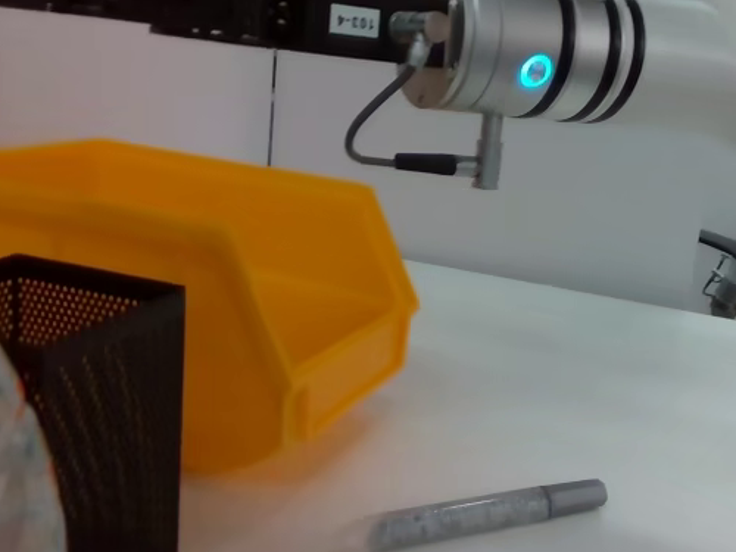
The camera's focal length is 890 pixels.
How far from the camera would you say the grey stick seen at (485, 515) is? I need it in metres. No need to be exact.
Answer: 0.38m
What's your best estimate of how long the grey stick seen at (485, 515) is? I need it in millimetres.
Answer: 121mm
